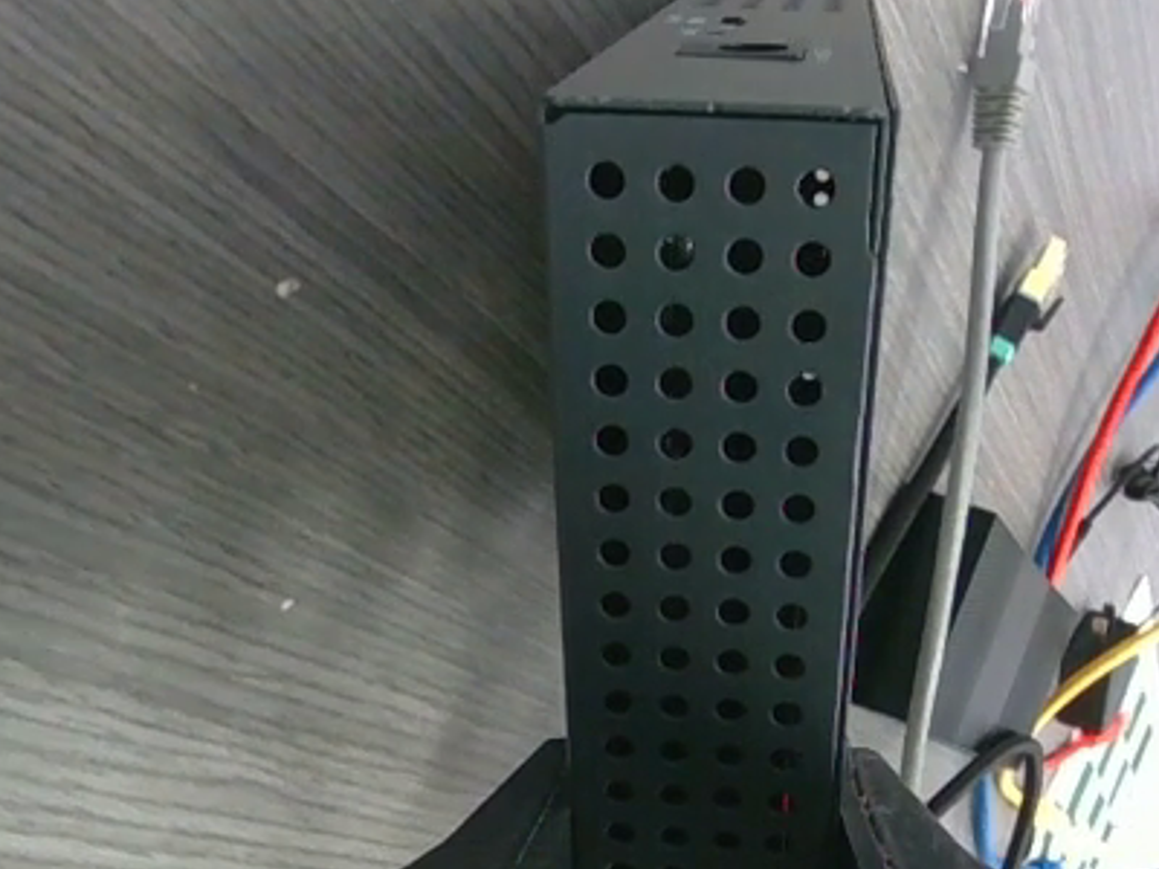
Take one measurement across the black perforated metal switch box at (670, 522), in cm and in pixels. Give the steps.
Actual span ≈ 2.6 cm
Edge pixels: (560, 522), (859, 522)
Apparent span = 859 - 560 = 299 px
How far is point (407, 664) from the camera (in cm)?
20.9
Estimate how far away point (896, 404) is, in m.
0.345
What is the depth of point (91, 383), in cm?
14.7
